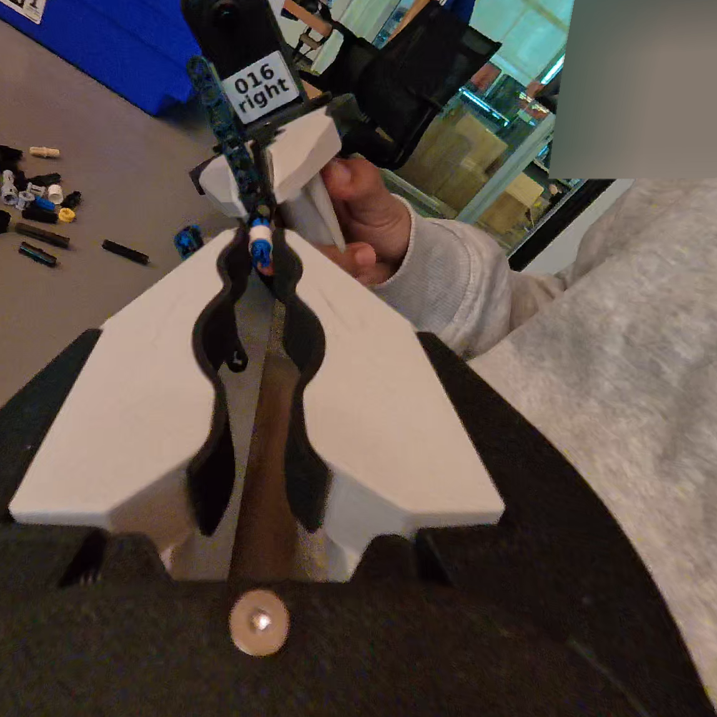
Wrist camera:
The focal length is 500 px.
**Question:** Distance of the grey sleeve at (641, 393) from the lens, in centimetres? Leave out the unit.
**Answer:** 23.9

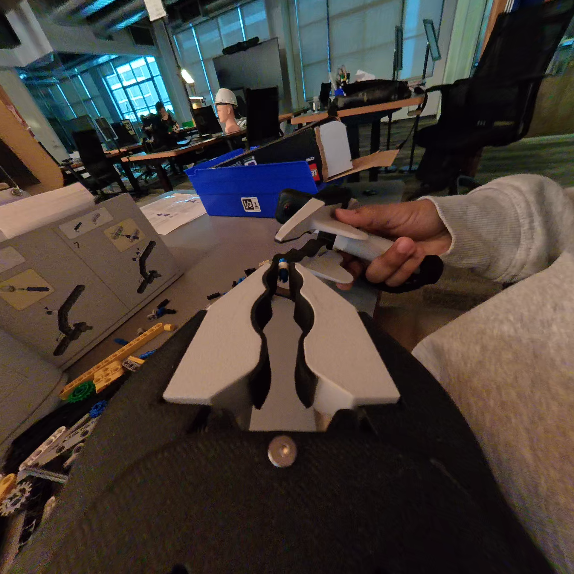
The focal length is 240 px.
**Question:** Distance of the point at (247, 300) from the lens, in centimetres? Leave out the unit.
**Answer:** 10.0

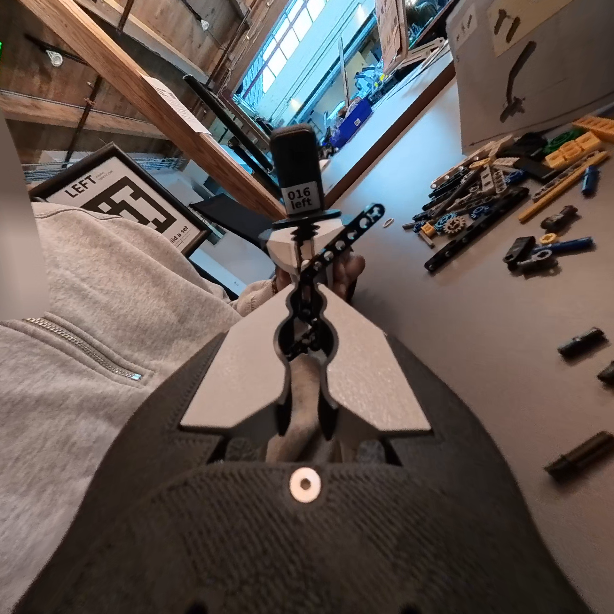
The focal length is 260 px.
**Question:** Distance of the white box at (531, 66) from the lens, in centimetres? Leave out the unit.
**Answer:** 20.3

